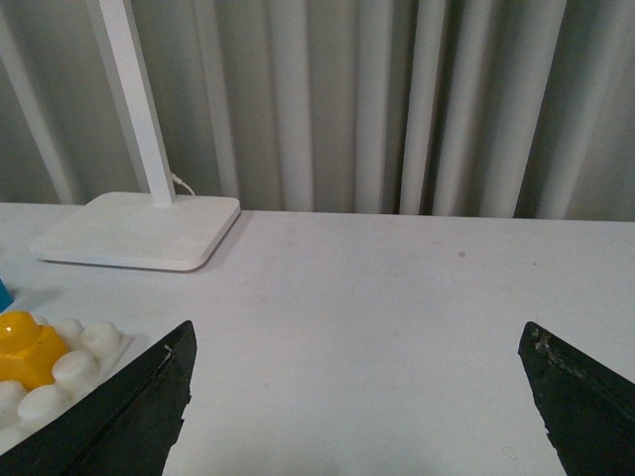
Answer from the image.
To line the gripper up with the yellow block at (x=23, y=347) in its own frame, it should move 20.3 centimetres to the left and 12.0 centimetres down.
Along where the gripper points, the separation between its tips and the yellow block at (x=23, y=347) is 11.2 centimetres.
